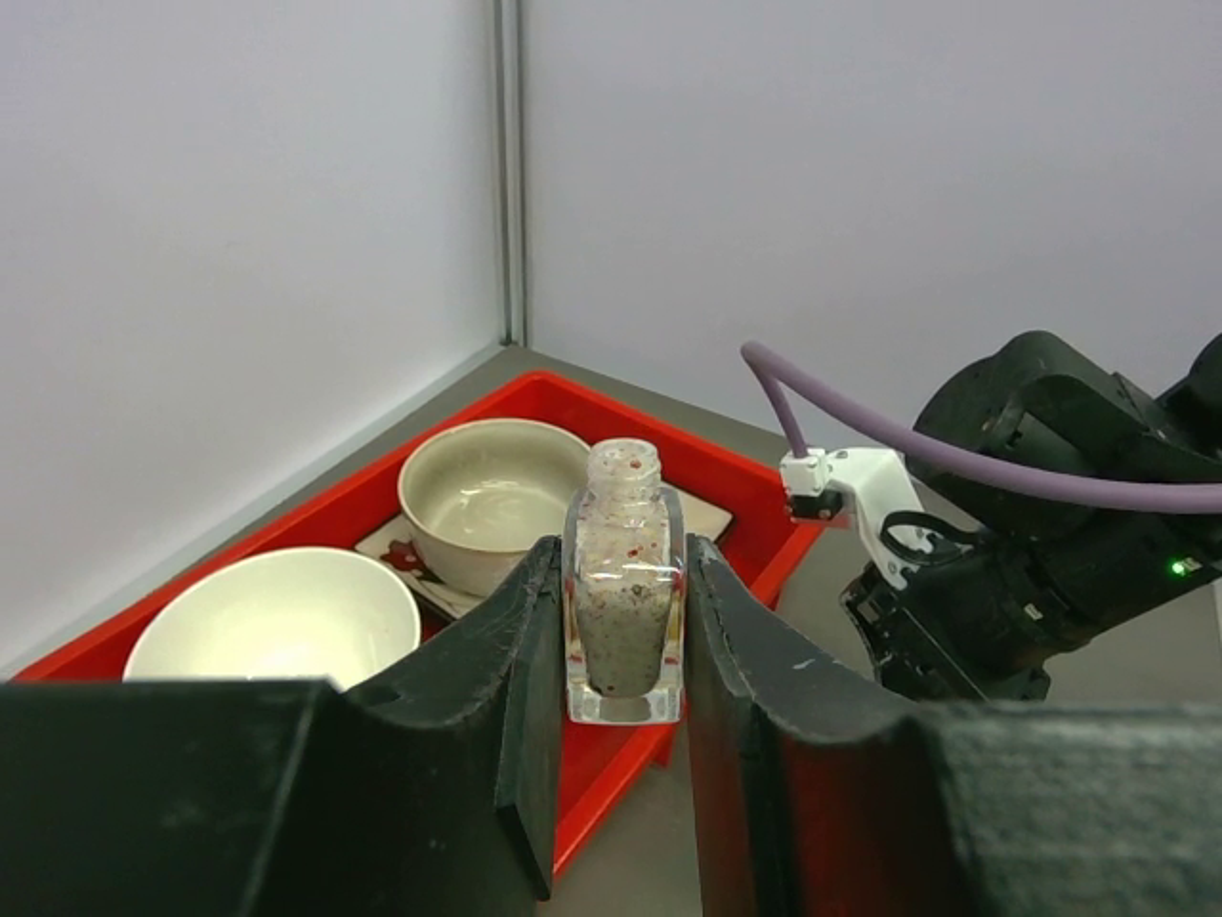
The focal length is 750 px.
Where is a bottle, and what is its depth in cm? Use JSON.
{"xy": [625, 577], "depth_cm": 12.2}
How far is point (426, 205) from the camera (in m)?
0.722
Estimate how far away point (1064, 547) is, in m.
0.295
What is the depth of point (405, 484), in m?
0.513
